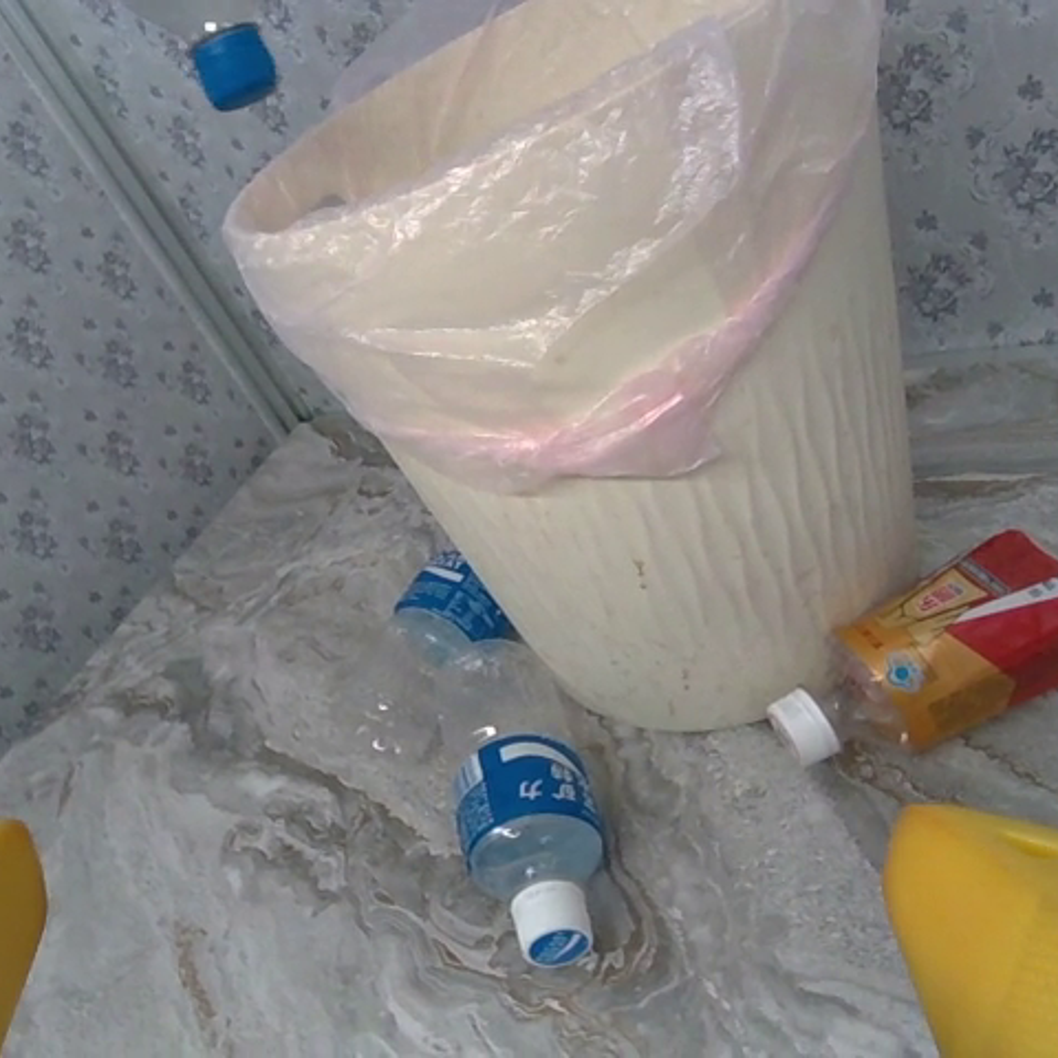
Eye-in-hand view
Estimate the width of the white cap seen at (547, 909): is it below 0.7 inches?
No
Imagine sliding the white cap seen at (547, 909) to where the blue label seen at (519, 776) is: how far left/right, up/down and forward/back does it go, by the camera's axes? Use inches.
left: 0.4, up: 1.7, forward: 1.3
